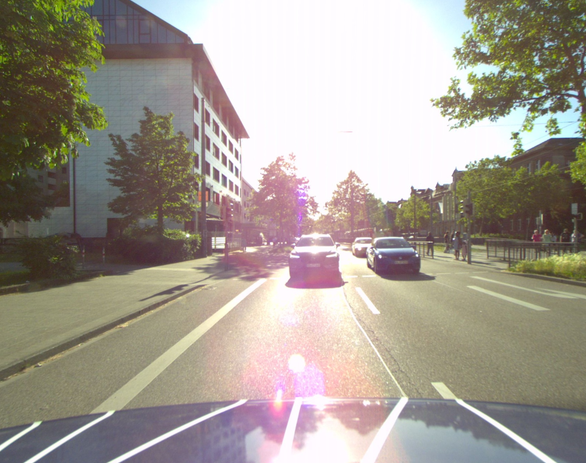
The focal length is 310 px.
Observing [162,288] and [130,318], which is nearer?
[130,318]

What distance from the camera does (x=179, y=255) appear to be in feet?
64.8

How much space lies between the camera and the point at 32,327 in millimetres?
5750

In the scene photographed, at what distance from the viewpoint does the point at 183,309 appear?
24.8ft

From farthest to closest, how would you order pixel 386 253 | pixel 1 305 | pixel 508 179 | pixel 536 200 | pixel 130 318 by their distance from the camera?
pixel 508 179 > pixel 536 200 > pixel 386 253 > pixel 1 305 > pixel 130 318

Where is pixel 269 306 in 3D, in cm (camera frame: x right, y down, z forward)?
(-57, 183, 749)

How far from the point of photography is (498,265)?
14.3 m

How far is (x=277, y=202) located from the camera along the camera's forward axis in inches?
1376

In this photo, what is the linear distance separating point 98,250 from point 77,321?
78.9ft

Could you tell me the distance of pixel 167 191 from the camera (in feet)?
62.8

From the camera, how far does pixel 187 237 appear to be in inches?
819

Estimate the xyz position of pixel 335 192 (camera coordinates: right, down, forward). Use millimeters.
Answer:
(7754, -6970, 57077)

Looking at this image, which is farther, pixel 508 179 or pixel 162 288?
pixel 508 179

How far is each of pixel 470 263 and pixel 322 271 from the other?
7.62 meters

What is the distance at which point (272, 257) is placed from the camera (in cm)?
2561

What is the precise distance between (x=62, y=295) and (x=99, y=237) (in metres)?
26.6

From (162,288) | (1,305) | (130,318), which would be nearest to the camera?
(130,318)

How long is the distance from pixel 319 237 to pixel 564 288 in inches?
342

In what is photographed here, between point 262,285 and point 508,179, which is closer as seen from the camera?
point 262,285

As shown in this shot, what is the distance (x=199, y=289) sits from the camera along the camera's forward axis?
392 inches

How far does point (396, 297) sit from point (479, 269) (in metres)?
7.11

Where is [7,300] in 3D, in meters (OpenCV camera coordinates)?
(-7.19, 1.75, 7.97)

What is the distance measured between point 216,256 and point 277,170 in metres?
15.4
